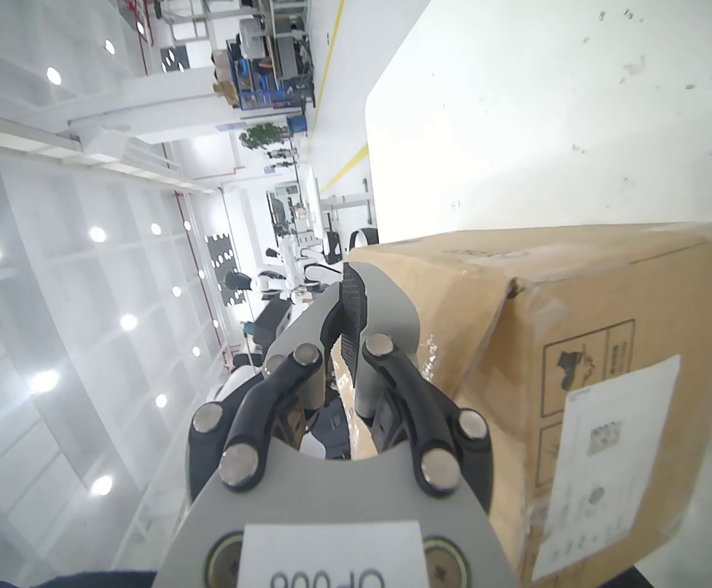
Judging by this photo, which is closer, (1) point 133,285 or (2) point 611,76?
(2) point 611,76

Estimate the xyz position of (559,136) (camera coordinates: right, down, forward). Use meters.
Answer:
(0.179, -0.127, 0.208)

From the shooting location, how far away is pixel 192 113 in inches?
171.38

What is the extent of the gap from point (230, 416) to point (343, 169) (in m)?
3.829

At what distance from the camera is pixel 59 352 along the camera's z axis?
3.054 meters

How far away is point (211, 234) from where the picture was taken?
22.025 feet

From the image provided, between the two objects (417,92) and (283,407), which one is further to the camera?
(417,92)

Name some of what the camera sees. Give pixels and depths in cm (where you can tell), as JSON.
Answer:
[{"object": "white label", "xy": [613, 445]}, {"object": "box", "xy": [583, 313], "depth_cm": 9.7}, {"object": "table", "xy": [501, 110], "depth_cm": 26.2}]

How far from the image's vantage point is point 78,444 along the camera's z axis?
309.8 cm

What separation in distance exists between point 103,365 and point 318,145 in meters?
4.847

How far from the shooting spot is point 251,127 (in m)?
4.950

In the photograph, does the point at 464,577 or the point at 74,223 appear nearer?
the point at 464,577

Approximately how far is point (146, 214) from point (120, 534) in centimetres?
525.7

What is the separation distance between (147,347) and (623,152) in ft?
19.265

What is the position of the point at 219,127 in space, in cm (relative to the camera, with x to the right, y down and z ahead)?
(-225.2, -286.3, 466.1)

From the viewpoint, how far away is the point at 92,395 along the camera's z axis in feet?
11.089

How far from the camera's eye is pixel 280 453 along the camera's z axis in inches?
2.41

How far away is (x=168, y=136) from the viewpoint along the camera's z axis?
179.07 inches
